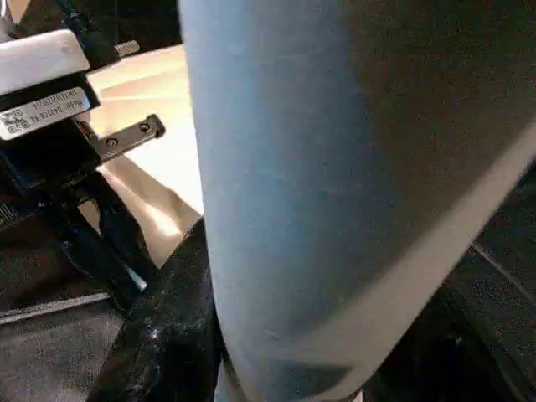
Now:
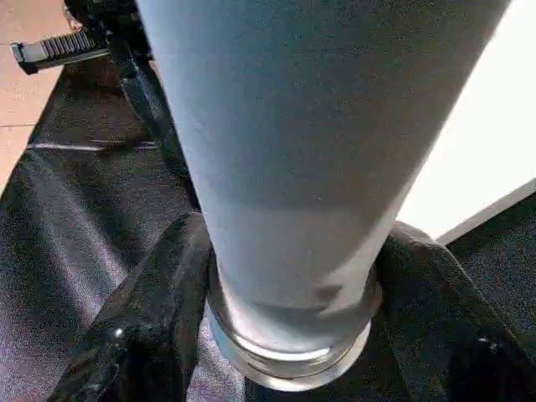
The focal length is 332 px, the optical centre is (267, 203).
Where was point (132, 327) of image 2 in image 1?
on the gripper
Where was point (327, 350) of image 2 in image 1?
out of view
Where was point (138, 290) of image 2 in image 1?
on the gripper
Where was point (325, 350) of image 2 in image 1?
out of view
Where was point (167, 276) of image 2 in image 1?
on the gripper
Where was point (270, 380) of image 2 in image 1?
out of view
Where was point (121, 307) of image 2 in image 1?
on the gripper
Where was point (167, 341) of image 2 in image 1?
on the gripper
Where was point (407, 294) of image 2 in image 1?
on the gripper
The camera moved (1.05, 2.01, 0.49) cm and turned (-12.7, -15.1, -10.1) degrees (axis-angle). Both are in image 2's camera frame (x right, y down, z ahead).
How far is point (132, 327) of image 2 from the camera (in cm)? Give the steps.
In image 1: it moves with the camera, so can't triangulate
Estimated depth ≈ 5.9 cm
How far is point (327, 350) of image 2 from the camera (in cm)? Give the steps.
In image 1: out of view, so can't triangulate
Estimated depth ≈ 9.0 cm
